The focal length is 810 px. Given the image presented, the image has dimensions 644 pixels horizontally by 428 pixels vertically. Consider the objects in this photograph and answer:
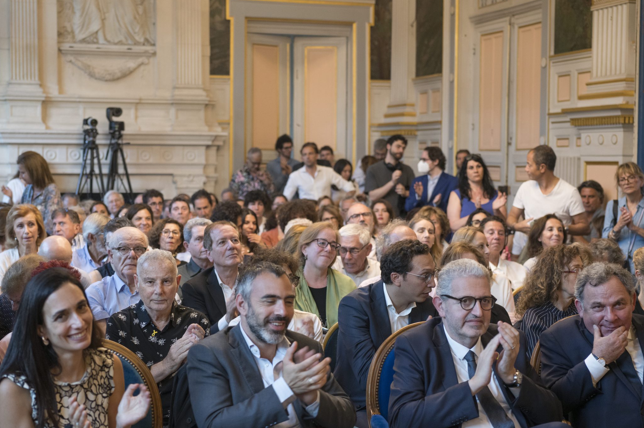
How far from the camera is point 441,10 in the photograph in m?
11.0

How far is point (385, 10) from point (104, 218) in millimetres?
7464

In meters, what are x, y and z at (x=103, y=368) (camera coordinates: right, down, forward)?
(-0.65, 0.45, 2.38)

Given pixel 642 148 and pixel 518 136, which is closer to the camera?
pixel 642 148

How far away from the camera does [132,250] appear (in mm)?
4033

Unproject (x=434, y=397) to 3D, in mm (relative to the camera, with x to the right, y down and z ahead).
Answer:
(350, 569, 2523)

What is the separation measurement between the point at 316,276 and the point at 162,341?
1116mm

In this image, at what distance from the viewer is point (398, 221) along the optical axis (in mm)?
4825

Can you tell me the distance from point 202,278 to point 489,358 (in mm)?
1868

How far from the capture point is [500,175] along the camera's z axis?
9.71 m

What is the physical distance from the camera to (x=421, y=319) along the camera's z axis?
335 cm

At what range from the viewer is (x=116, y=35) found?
34.5ft

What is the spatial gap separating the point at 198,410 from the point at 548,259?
1.88 meters

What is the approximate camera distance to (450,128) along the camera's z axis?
10.4 m

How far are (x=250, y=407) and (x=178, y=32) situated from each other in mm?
8918

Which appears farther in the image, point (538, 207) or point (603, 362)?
point (538, 207)

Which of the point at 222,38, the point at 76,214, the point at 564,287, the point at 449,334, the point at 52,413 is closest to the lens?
the point at 52,413

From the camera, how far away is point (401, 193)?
8131 millimetres

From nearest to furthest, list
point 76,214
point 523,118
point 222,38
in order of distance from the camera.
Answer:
1. point 76,214
2. point 523,118
3. point 222,38

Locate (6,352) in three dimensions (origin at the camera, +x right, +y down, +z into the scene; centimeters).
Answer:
(-88, 39, 225)

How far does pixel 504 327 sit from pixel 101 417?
4.05 feet

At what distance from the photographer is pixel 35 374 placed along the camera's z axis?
7.13 feet

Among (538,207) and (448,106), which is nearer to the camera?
(538,207)
